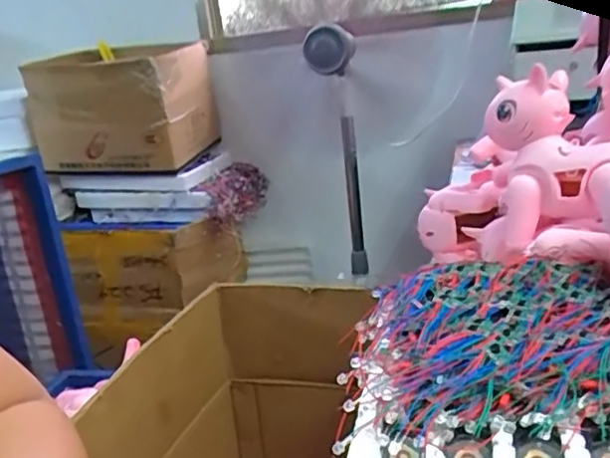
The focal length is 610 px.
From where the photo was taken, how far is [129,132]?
142.1 centimetres

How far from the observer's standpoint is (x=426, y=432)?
31.4 centimetres

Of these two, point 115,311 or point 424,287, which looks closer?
point 424,287

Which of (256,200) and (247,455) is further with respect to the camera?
(256,200)

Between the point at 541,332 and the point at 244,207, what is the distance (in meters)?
1.217

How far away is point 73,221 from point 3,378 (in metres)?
1.341

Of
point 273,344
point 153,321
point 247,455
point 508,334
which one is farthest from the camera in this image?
point 153,321

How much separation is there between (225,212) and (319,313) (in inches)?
27.90

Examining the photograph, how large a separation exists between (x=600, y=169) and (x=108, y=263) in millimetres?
1189

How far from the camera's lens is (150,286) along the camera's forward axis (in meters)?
1.389

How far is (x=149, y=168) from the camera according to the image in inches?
57.35

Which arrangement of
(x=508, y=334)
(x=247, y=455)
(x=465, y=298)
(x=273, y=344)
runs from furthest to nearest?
(x=247, y=455) → (x=273, y=344) → (x=465, y=298) → (x=508, y=334)

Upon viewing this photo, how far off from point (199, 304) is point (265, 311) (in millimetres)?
97

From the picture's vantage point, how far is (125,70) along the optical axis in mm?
1339

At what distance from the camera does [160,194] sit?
4.798ft

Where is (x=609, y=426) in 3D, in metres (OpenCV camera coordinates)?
(0.151, 0.098, 0.305)

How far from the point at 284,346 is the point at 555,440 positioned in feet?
1.741

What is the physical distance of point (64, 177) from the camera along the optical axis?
1.571 m

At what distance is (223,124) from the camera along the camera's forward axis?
1.691m

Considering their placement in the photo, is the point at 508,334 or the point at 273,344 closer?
the point at 508,334

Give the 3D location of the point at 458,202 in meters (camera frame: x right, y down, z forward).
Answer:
(0.159, -0.027, 0.637)

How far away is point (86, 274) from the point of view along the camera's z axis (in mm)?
1430

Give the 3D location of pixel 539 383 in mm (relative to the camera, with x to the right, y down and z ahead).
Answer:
(125, 82, 327)
